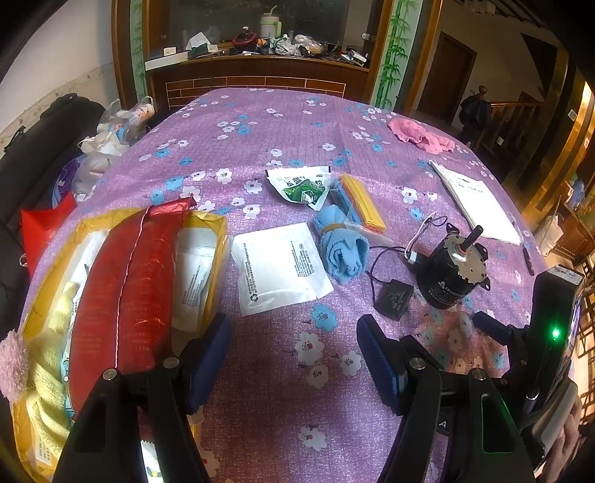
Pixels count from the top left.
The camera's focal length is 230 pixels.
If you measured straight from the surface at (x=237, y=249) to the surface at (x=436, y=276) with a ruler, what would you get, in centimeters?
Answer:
19
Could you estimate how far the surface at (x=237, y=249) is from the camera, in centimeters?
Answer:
20
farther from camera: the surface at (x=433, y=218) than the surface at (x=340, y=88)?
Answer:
No
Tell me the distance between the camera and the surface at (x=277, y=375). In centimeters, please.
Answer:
15
